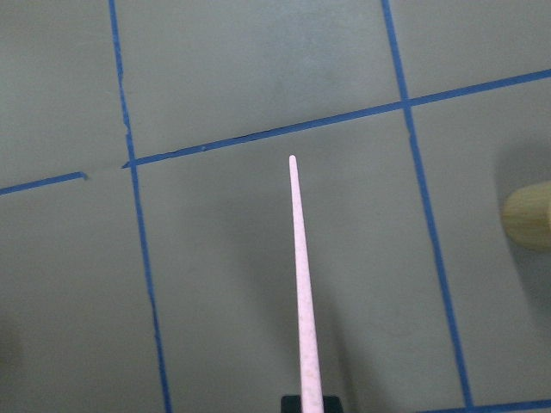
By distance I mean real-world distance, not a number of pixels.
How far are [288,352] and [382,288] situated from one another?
0.500ft

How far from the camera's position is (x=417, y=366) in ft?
1.664

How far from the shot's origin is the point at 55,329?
605 mm

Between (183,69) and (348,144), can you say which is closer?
(348,144)

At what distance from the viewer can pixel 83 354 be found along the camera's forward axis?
1.950 ft

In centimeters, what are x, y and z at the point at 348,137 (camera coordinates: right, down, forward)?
(9.7, -9.3, 54.1)

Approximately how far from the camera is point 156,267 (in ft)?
1.907

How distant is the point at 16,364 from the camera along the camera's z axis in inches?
24.16

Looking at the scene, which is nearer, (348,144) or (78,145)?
(348,144)

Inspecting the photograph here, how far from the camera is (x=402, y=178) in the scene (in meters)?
0.525

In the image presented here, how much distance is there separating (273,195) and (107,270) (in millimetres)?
276

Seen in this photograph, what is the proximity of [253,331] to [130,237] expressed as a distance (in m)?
0.228

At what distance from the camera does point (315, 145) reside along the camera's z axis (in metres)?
0.548

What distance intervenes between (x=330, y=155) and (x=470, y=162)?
17.9cm

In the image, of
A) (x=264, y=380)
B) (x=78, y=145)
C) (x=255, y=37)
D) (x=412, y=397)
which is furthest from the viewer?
(x=78, y=145)

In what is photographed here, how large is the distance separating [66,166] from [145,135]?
140 mm

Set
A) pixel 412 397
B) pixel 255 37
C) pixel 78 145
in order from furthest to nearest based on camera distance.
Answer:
1. pixel 78 145
2. pixel 255 37
3. pixel 412 397

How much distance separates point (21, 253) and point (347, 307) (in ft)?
1.667

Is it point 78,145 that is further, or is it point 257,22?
point 78,145

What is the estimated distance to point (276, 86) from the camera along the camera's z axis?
56.5 centimetres

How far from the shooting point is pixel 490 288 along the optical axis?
19.60 inches

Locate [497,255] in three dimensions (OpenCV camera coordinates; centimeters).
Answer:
(27.7, 6.4, 49.9)

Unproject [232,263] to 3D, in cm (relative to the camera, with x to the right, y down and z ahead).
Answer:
(-6.3, 8.2, 56.0)
